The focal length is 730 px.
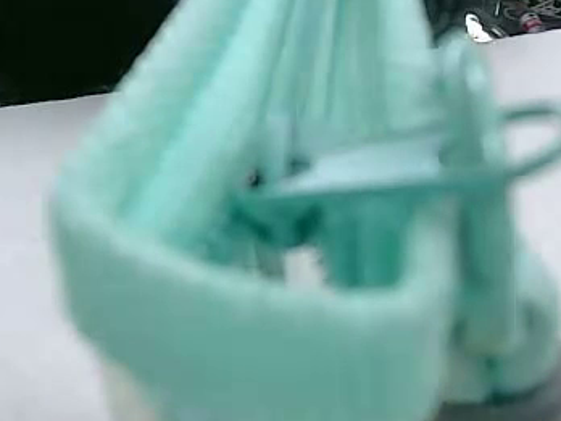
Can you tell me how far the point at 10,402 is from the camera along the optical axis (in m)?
0.290

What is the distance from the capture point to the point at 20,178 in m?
0.407

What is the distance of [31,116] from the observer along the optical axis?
453 mm

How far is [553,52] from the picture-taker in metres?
0.493

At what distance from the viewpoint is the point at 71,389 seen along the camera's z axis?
0.965 ft
